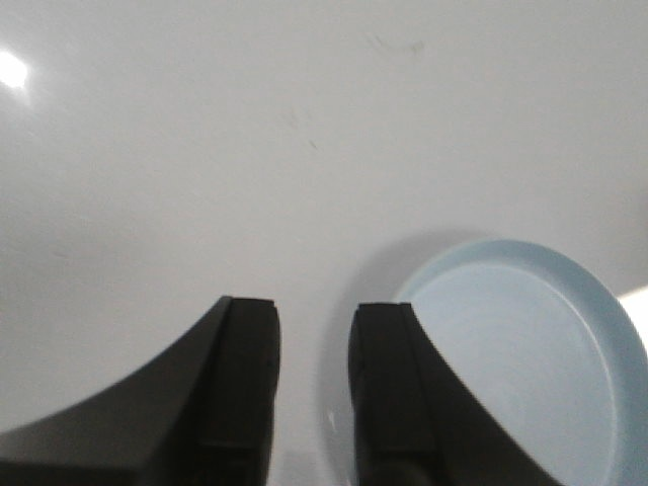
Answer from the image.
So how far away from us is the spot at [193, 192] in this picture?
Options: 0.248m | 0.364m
0.248m
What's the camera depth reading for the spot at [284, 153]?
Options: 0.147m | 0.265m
0.265m
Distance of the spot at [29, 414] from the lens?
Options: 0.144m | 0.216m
0.216m
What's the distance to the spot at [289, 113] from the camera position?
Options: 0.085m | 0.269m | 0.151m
0.269m
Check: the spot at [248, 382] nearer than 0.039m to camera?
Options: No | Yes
No
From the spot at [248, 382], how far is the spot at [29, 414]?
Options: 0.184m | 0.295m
0.184m
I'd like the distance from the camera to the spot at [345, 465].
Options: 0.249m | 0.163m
0.249m
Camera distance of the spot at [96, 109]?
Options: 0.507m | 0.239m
0.239m
